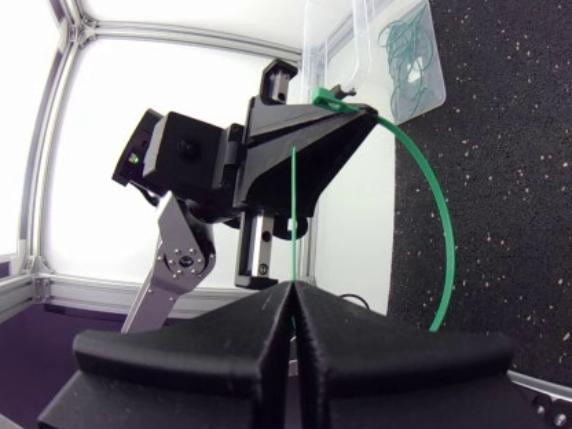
The surface at column 512, row 200 sits 299 millimeters from the camera.
The surface at column 70, row 109 sits 676 millimeters from the camera.
The surface at column 532, row 95 sits 262 millimeters from the camera.
